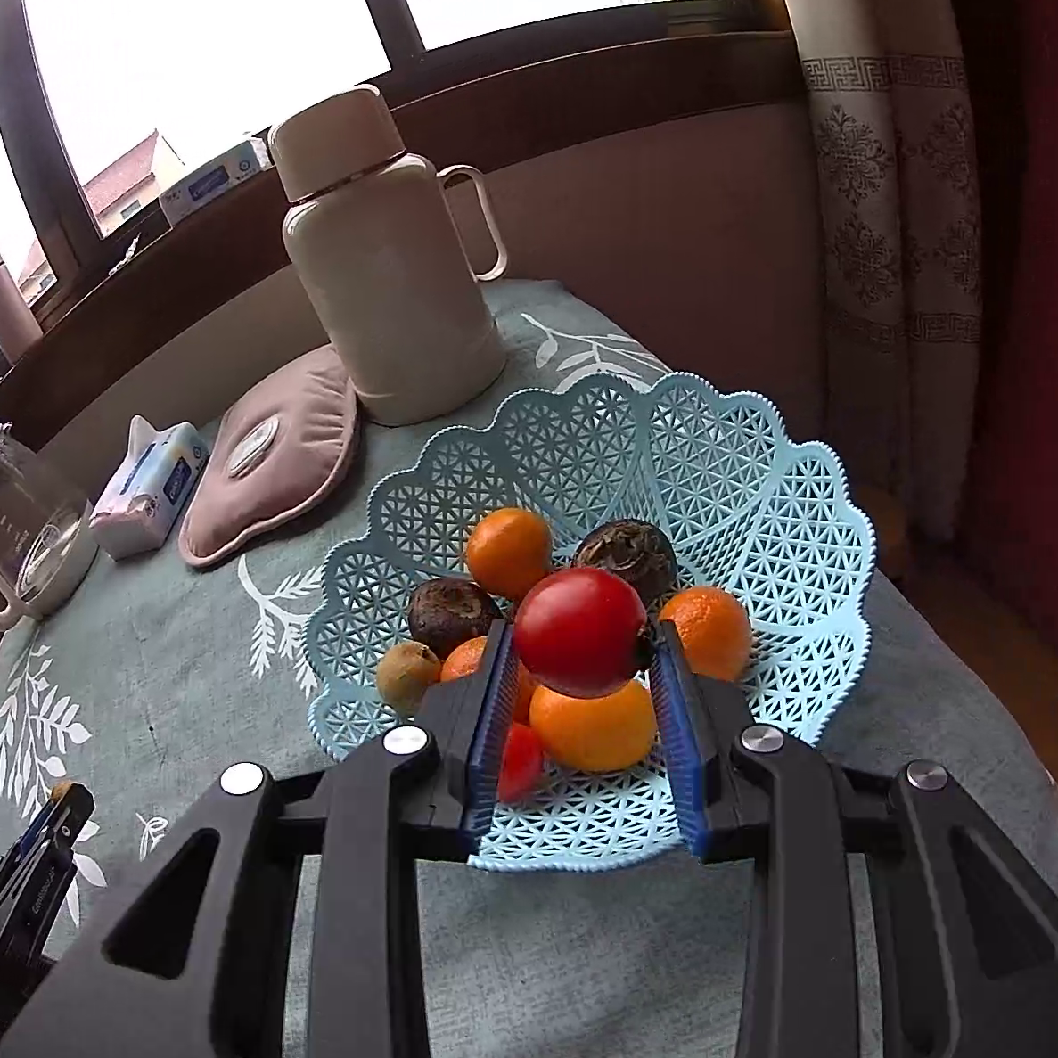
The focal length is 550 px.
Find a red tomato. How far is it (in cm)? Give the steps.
Position in the image: (582, 622)
Edge pixels: (513, 632), (642, 632)
Size in the image = 642 - 513 = 129 px
Actual size ~ 2.7 cm
Distance = focal length * actual size / size in the image = 550 * 2.7 / 129 = 11.5 cm
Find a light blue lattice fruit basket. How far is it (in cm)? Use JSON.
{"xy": [755, 513], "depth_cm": 22.3}
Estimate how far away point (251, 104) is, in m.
0.483
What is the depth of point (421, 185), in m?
0.307
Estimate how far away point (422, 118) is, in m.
0.475
